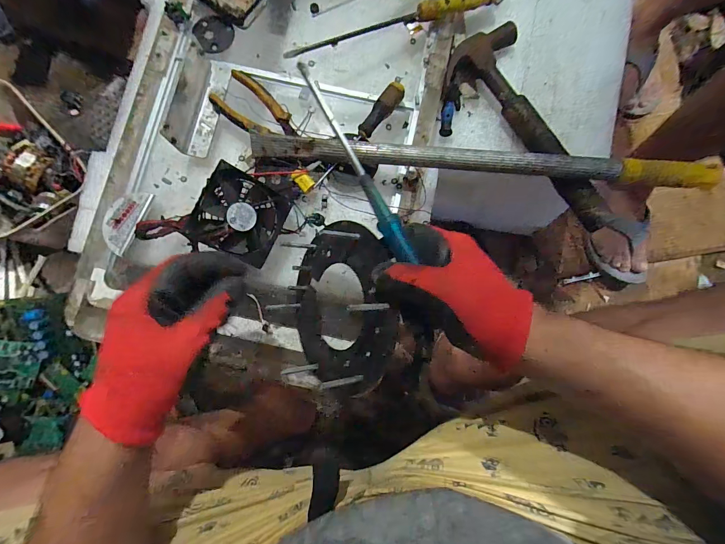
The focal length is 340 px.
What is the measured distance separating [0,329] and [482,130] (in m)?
0.919

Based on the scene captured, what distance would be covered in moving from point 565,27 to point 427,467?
0.592m

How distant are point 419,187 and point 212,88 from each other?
30.7cm

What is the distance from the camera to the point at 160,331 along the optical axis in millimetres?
240

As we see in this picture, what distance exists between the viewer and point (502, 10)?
1.575 ft

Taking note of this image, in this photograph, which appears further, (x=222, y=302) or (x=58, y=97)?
(x=58, y=97)

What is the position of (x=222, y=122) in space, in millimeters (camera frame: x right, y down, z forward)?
(-193, -207, 464)

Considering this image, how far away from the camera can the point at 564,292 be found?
707 millimetres

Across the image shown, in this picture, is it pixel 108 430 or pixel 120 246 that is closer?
pixel 108 430

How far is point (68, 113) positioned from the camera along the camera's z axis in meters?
0.740

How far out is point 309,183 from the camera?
41.7 cm

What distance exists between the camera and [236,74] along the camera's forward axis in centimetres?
44.0

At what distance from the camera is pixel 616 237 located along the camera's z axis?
0.679 meters

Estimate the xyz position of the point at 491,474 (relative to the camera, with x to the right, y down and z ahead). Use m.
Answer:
(0.127, 0.198, 0.328)

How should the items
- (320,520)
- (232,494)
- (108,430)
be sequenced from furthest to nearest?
(232,494) → (320,520) → (108,430)

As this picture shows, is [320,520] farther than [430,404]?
No

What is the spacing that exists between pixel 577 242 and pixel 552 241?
2.40 inches

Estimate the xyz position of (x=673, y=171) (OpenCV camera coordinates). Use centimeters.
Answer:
(56.8, -18.3, 61.0)

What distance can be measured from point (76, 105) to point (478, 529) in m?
1.036

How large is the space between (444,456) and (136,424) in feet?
0.940

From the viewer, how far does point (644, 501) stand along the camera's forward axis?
27.4 cm

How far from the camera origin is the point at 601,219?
400mm

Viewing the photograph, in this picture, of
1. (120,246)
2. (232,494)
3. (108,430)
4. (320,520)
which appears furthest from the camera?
(120,246)
